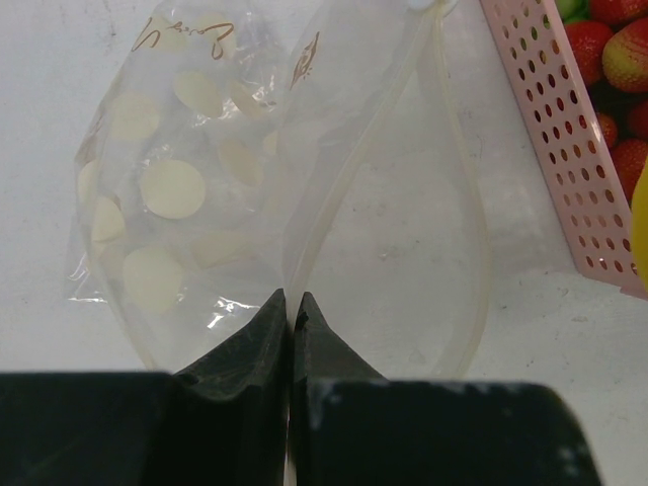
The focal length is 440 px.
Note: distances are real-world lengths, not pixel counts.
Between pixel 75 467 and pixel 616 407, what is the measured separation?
390 mm

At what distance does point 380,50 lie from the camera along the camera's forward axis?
318 mm

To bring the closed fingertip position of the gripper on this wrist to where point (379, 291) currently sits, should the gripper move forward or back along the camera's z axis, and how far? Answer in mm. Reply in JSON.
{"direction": "forward", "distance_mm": 173}

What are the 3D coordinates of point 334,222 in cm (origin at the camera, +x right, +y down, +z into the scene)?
(0.7, -1.5, 31.9)

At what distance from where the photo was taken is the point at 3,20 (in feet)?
1.035

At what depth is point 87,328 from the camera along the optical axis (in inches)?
12.76

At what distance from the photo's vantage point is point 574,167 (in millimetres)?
265

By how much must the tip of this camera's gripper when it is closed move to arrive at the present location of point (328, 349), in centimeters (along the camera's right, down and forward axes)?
(1.1, 0.4, -5.7)

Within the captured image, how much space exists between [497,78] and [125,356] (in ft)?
1.120

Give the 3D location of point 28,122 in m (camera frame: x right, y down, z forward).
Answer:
(-0.221, -0.090, 0.318)

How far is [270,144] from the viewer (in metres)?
0.320

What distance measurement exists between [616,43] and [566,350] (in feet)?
0.678

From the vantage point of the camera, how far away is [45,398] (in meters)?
0.031

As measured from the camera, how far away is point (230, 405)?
0.151 ft

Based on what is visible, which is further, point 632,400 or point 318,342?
point 632,400

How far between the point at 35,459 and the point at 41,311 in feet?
1.170

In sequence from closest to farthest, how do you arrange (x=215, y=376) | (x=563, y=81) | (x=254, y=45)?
(x=215, y=376) → (x=563, y=81) → (x=254, y=45)

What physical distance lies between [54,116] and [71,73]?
0.035m

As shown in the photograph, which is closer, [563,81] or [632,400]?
[563,81]

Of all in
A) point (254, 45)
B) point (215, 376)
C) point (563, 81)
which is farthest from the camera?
point (254, 45)

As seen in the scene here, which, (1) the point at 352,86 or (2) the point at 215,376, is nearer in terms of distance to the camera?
(2) the point at 215,376

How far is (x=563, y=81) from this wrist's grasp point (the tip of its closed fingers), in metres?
0.202

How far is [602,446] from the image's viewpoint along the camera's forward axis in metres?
0.325

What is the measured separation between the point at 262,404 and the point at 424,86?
11.56 inches

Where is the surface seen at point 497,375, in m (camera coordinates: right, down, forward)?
(0.127, 0.097, 0.323)

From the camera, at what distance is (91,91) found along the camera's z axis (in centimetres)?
31.7

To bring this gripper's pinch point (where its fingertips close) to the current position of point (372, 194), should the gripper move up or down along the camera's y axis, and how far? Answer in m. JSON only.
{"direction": "up", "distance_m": 0.054}
